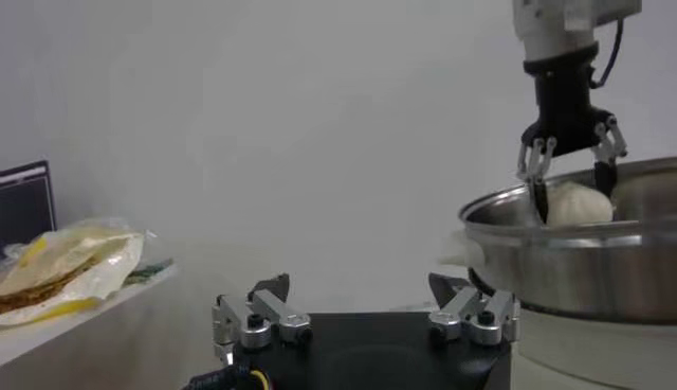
The baozi located at (579, 205) has a depth from the camera of 39.6 centimeters.
From where the picture was taken, the spot at (85, 122) is about 70.1 centimeters away.
The spot at (125, 167) lies at roughly 70.8 centimeters from the camera.
